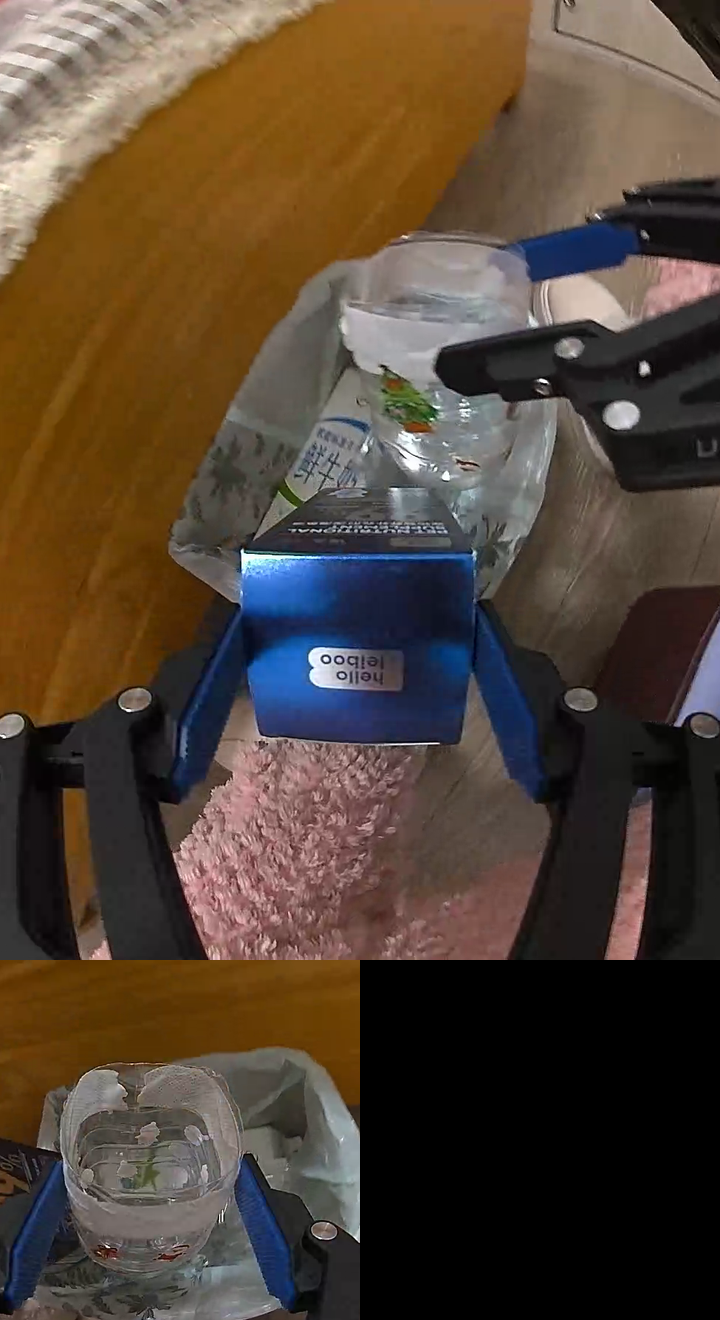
From where the picture was taken, the surface at (125,1110) is about 13.1 centimeters away.
The surface at (295,1020) and the surface at (127,1005) sit about 12.9 centimeters from each other.
The estimated depth of the surface at (11,1300) from the camera is 6.8 centimeters.
